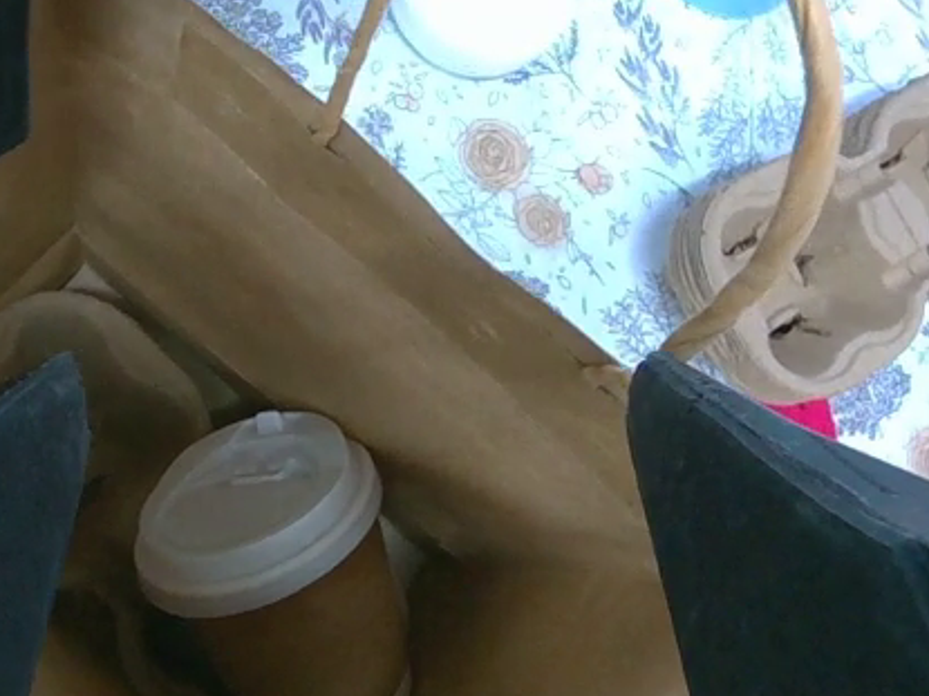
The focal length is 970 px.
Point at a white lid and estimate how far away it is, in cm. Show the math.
Position in the image: (263, 502)
Opposite edges: (136, 558), (372, 468)
Apparent span = √((372 - 136)² + (558 - 468)²) = 253 px
Actual span ≈ 8.2 cm
Depth = focal length · actual span / apparent span = 970 · 8.2 / 253 = 31.4 cm
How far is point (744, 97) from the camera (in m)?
0.540
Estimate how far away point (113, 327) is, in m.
0.372
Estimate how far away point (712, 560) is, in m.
0.112
